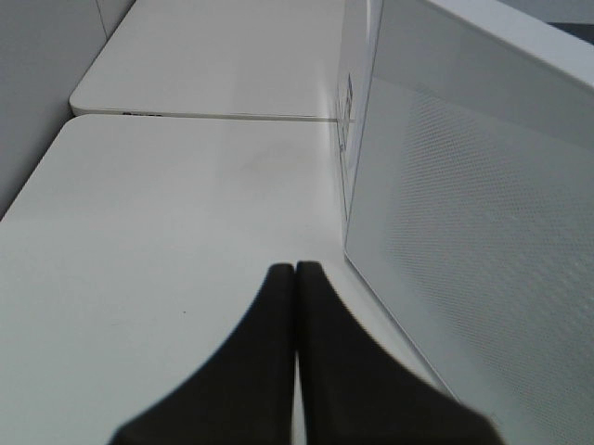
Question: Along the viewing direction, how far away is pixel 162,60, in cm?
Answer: approximately 66 cm

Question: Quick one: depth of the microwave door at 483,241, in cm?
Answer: approximately 25 cm

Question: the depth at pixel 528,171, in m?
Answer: approximately 0.21 m

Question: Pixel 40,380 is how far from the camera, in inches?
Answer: approximately 13 in

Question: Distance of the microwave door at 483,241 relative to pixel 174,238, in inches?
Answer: approximately 11 in

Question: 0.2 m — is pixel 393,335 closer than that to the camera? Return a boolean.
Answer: false

